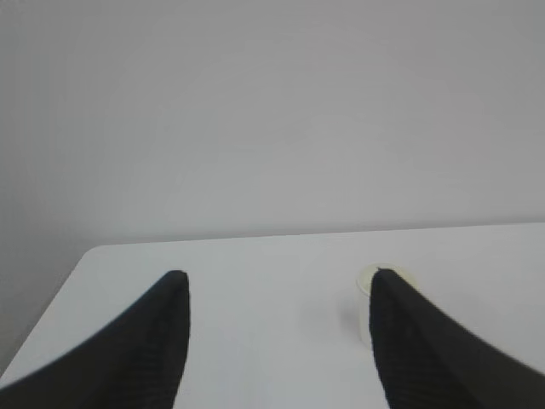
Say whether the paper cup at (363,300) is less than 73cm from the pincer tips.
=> yep
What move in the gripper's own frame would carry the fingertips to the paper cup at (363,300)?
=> right 10.3cm, then down 22.6cm, then forward 31.6cm
